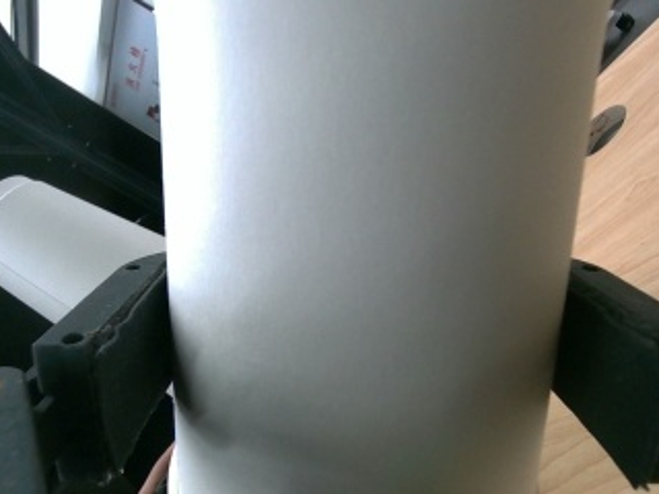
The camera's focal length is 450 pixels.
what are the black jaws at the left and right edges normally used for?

They're for gripping and holding objects.

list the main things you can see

pale cylinder, black gripper fingers, wood-grain surface, another whitish object at left, sign with red characters

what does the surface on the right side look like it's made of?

light wood or wood-look laminate

Compute the norm of the vector from the point at <83, 268> to the point at <283, 291>. Give it in inches. Reply in plain English.

It comes to 8 in.

does the point at <283, 291> exceed 4.6 in in distance from the camera

no

